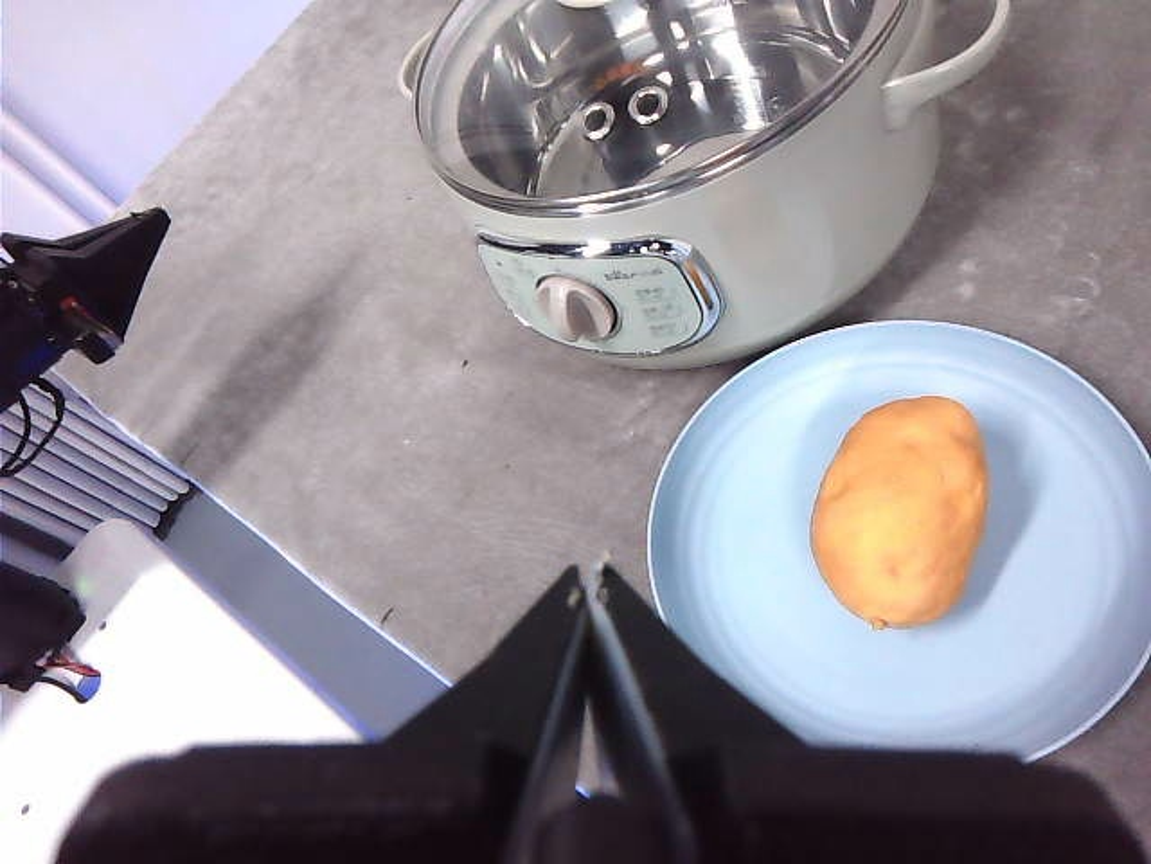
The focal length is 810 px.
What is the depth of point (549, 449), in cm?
44.4
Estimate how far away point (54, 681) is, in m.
0.477
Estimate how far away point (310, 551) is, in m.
0.470
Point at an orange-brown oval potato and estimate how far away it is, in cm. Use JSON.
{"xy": [901, 504], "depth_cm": 29.7}
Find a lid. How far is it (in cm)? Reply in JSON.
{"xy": [558, 107], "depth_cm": 46.4}
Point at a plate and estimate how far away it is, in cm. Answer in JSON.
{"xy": [1045, 639], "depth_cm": 31.0}
